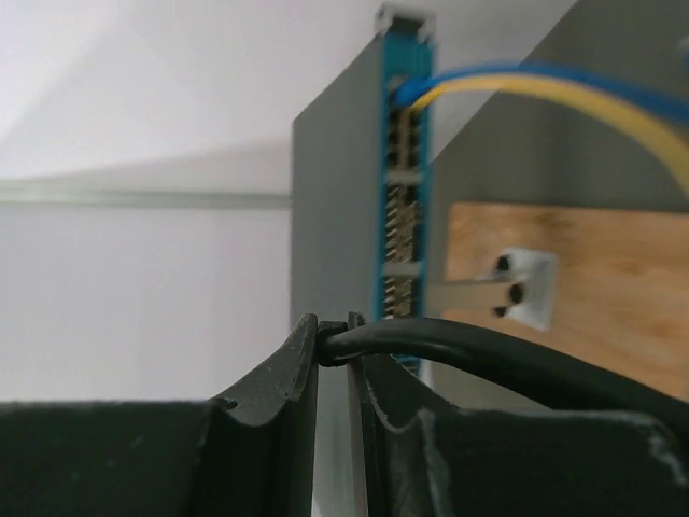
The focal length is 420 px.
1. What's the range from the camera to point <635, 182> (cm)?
~43 cm.
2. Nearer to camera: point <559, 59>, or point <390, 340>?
Point <390, 340>.
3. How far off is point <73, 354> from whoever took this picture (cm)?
~77 cm.
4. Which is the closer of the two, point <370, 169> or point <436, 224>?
Point <370, 169>.
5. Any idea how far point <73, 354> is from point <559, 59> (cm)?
~92 cm.
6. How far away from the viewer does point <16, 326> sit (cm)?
~76 cm.
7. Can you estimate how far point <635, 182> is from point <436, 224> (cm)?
~43 cm.
